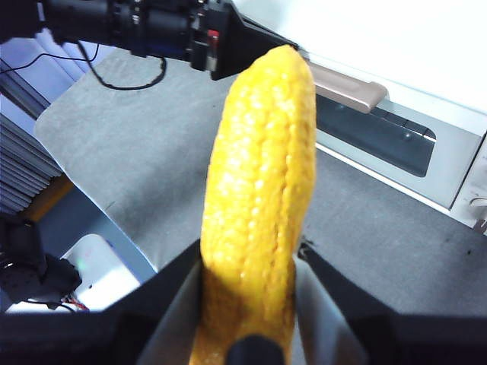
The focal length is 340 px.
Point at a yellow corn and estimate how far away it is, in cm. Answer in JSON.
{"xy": [259, 190], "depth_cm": 10.0}
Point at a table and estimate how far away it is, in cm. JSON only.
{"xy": [152, 129], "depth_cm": 61.5}
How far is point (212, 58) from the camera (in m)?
0.33
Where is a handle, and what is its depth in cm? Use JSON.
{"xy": [346, 87], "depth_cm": 29.8}
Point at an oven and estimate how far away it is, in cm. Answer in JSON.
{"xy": [426, 152], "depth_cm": 32.7}
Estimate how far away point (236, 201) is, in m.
0.10
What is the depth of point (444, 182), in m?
0.34
